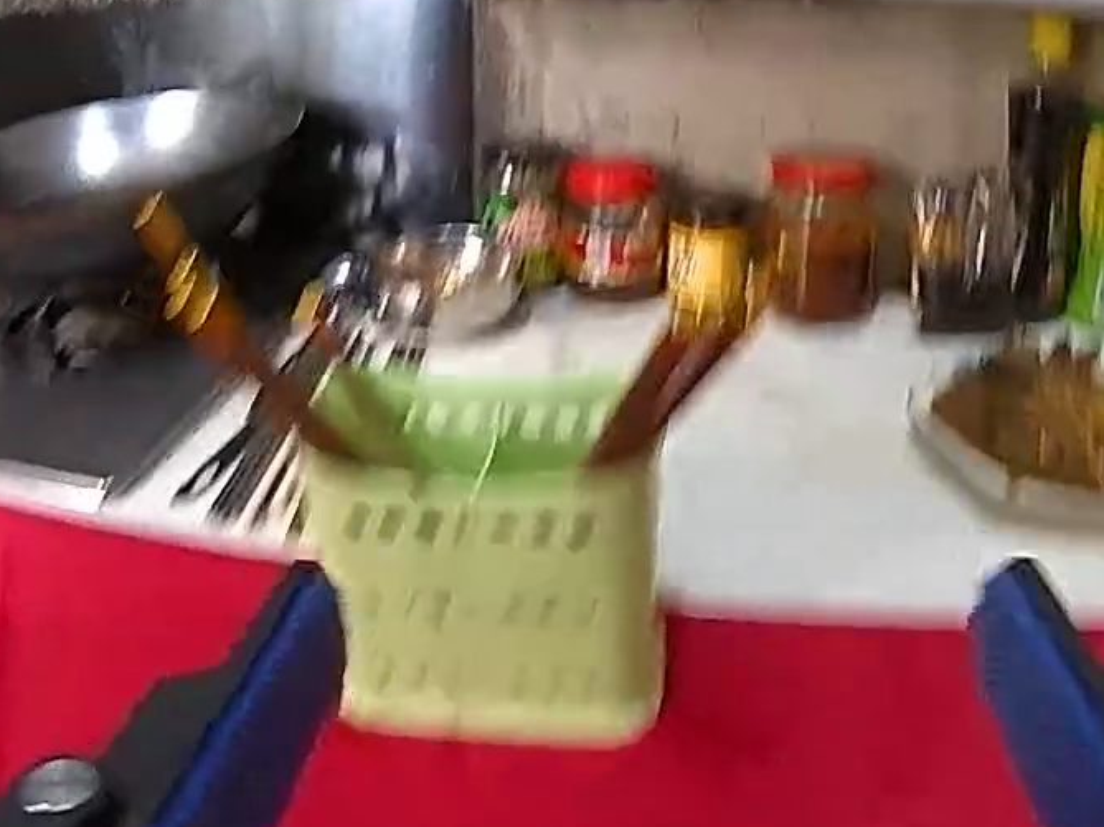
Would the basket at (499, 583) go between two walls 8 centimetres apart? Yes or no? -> no
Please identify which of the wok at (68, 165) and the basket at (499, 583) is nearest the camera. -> the basket
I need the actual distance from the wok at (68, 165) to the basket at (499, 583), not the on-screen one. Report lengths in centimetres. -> 68.4 centimetres
